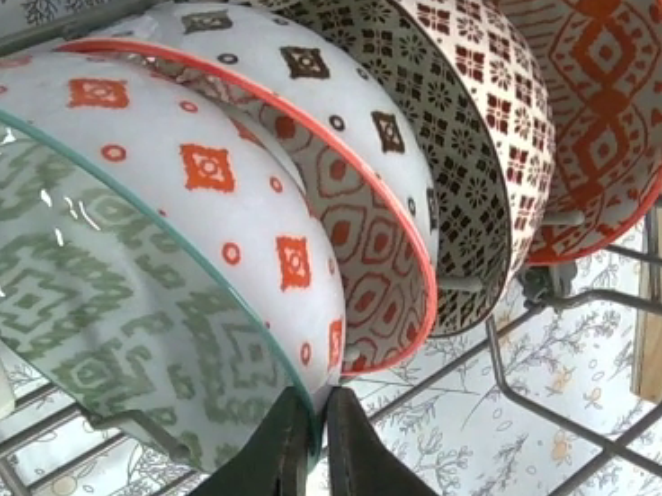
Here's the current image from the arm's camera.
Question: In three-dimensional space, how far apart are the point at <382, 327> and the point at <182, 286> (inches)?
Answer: Roughly 2.1 in.

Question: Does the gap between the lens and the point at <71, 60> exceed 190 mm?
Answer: No.

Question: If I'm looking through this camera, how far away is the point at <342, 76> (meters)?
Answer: 0.146 m, roughly.

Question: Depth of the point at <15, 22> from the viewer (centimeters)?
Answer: The depth is 22.3 cm.

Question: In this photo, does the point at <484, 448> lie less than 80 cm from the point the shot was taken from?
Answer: Yes.

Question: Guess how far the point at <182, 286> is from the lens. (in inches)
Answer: It's 7.2 in away.

